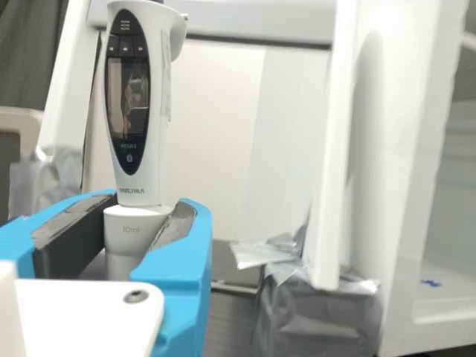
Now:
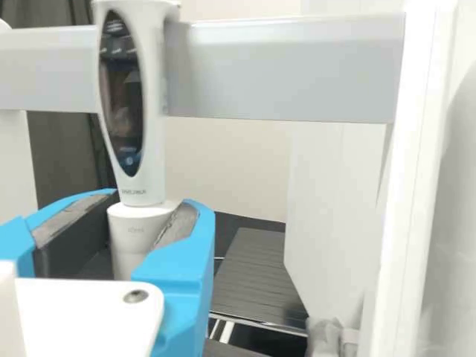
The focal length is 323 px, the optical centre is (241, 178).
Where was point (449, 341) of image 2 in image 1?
[364, 186]
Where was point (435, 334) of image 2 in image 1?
[356, 190]
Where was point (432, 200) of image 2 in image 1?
[352, 75]
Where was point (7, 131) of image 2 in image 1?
[88, 37]
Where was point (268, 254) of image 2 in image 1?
[218, 251]
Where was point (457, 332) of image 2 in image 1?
[368, 177]
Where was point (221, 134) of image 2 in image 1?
[174, 167]
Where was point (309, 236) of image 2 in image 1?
[264, 198]
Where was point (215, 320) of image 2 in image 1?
hidden
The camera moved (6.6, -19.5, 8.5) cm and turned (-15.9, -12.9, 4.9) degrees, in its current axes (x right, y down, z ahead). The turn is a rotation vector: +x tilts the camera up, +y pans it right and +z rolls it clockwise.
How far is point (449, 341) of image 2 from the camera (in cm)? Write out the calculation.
Match in image 1: (364, 186)
Lens distortion: small
Corrected for the turn = (364, 186) rotated by (15.9, 12.9, -4.9) degrees = (461, 73)
Parallax in y = 73 - 341 = -268 px
Pixels from centre = 73 - 178 = -105 px
Depth = (focal length · move down - pixels from centre · move ahead) / parallax = (323 · (-19.5) - (-105) · 8.5) / (-268) = (-6298.5 - (-892.5)) / (-268) = -5406 / (-268) = 20.2 cm
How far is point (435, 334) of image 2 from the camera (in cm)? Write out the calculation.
Match in image 1: (356, 190)
Lens distortion: small
Corrected for the turn = (356, 190) rotated by (15.9, 12.9, -4.9) degrees = (450, 79)
Parallax in y = 79 - 334 = -255 px
Pixels from centre = 79 - 178 = -99 px
Depth = (focal length · move down - pixels from centre · move ahead) / parallax = (323 · (-19.5) - (-99) · 8.5) / (-255) = (-6298.5 - (-841.5)) / (-255) = -5457 / (-255) = 21.4 cm
